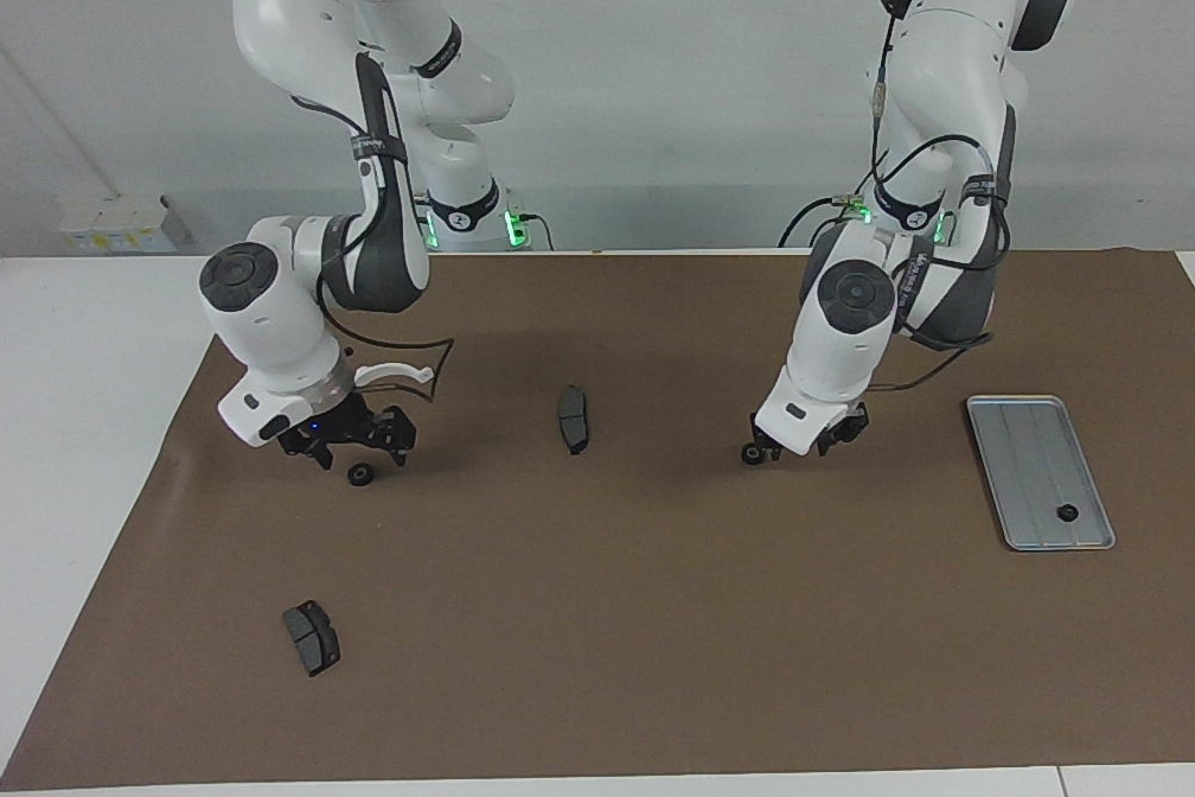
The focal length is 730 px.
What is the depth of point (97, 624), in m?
0.858
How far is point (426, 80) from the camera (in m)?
1.067
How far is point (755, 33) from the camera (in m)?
1.585
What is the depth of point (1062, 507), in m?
0.963
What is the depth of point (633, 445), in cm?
101.7
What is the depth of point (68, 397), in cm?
104.2
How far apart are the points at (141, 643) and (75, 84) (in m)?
1.424
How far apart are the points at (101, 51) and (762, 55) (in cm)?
141.4
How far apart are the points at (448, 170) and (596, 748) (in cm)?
91.3
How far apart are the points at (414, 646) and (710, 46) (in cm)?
135.5
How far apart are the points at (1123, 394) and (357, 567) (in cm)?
109.7
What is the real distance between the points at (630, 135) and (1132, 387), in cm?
123.1
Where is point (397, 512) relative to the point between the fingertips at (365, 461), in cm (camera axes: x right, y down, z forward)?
3.3, 6.9, 2.0
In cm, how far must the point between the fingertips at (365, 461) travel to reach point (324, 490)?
9.1
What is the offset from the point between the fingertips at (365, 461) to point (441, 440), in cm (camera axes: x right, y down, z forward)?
6.7, -2.2, 8.7
